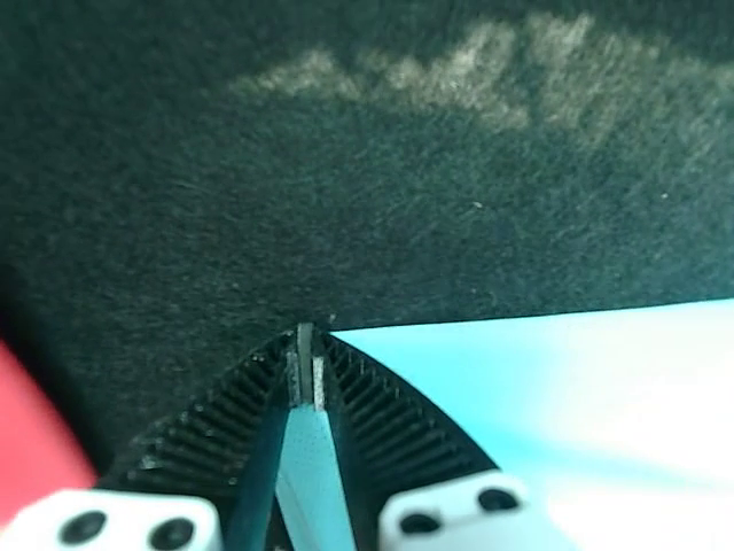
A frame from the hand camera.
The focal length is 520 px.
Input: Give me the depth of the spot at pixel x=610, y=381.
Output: 14.4 centimetres
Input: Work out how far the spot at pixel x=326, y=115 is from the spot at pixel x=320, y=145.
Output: 0.7 centimetres
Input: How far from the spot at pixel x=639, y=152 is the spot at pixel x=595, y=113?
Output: 1.5 centimetres
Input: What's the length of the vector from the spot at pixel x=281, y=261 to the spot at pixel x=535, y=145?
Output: 6.8 centimetres
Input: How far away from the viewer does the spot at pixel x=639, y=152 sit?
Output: 12.7 centimetres
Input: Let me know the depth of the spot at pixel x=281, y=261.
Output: 13.3 centimetres
